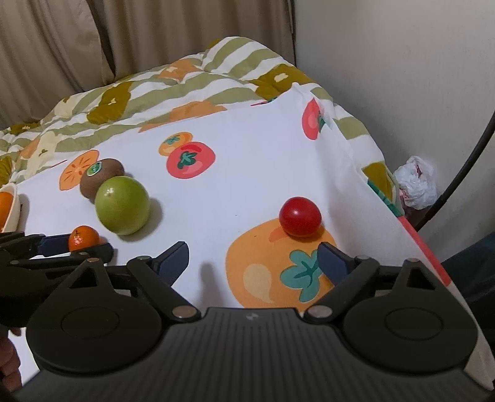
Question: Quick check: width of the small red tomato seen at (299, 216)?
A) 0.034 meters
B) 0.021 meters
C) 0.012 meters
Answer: A) 0.034 meters

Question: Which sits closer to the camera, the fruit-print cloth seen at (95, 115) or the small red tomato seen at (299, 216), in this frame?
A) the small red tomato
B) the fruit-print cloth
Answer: A) the small red tomato

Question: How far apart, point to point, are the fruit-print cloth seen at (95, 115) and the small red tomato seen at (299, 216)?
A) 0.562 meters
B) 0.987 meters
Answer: B) 0.987 meters

